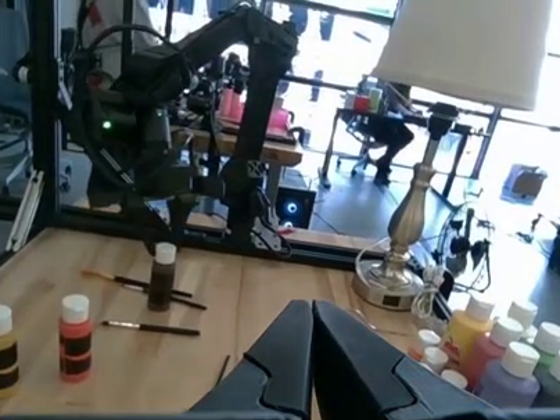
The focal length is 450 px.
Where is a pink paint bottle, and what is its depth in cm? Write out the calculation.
Location: (490, 347)
Edge pixels: (465, 375), (516, 320)
Span in the image = √((516 − 465)² + (375 − 320)²) = 75 px
True span ≈ 7.8 cm
Depth = focal length × true span ÷ span in the image = 450 × 7.8 ÷ 75 = 46.8 cm
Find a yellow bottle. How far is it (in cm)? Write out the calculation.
Location: (470, 323)
Edge pixels: (444, 350), (490, 302)
Span in the image = √((490 − 444)² + (350 − 302)²) = 66 px
True span ≈ 7.5 cm
Depth = focal length × true span ÷ span in the image = 450 × 7.5 ÷ 66 = 51.1 cm
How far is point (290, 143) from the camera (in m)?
1.869
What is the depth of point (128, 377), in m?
0.522
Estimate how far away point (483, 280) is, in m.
3.042
